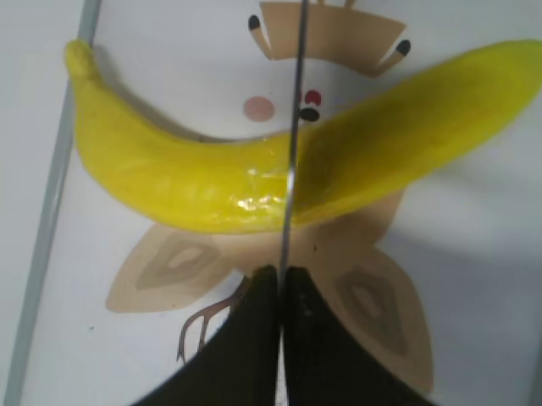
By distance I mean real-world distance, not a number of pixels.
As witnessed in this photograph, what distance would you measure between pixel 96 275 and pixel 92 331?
0.026 m

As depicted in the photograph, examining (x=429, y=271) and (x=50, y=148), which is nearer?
(x=429, y=271)

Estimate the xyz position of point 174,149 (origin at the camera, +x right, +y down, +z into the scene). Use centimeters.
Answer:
(-3.6, -1.5, 15.1)

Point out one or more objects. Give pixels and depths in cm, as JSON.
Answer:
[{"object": "banana", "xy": [168, 177], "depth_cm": 14.9}, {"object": "blade", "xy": [291, 169], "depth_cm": 14.1}]

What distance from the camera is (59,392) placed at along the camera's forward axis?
0.192 m

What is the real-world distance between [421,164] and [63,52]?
164 millimetres

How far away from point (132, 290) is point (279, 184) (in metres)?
0.091

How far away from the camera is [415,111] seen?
5.34 inches

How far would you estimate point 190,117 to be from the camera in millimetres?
180

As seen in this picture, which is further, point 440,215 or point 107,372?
point 107,372

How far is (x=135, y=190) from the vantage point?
155mm

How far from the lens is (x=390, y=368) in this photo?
170mm

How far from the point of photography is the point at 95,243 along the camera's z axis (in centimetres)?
18.8

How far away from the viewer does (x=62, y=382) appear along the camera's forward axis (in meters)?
0.192

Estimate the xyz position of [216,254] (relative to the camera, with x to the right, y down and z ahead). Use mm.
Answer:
(-25, 27, 179)

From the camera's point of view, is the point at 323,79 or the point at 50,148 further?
the point at 50,148

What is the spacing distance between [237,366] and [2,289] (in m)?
0.179

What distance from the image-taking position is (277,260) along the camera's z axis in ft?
0.577
